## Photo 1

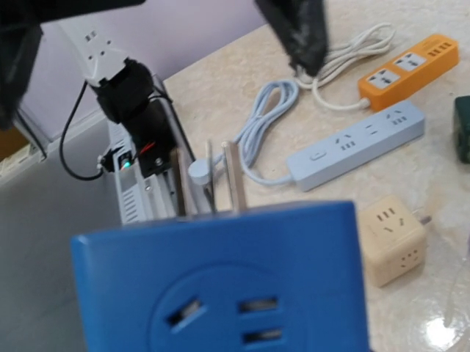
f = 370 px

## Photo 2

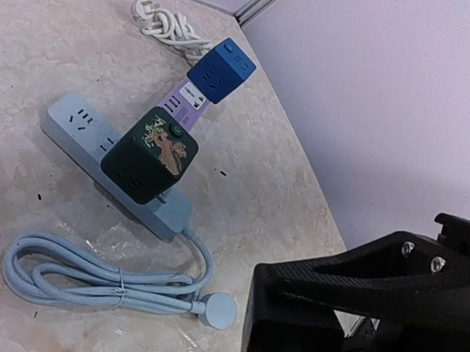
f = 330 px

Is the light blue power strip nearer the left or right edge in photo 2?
left
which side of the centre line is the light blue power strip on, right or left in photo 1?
right
